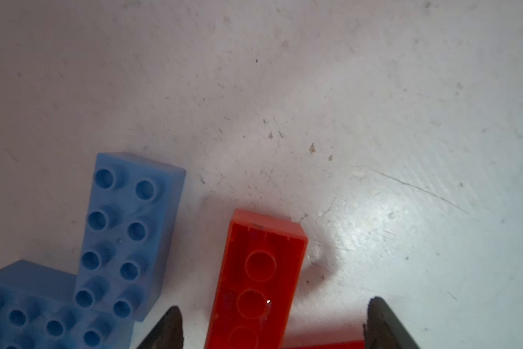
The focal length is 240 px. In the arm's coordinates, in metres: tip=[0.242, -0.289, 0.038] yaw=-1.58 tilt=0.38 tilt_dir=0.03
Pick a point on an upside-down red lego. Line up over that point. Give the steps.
Upside-down red lego: pixel (253, 294)
Going straight down, the gripper lands at: (251, 310)
Gap right in the picture: about 0.001 m
Gap up in the picture: about 0.006 m
Picture right, in the arm's axes = (cos(yaw), sin(yaw)) = (cos(-1.58), sin(-1.58)) = (-0.009, -1.000)
Picture up, in the arm's axes = (-sin(yaw), cos(yaw)) = (1.000, -0.009)
Move = gap right * picture right + gap up * picture up = 0.001 * (-0.009, -1.000) + 0.006 * (1.000, -0.009) = (0.006, -0.001) m
Target = tip + move = (0.242, -0.289) + (0.006, -0.001) = (0.248, -0.290) m
Distance to move = sqrt(0.006^2 + (-0.001)^2) = 0.006 m
Lined up to begin with (within 0.02 m)? 0.006 < 0.02, so yes
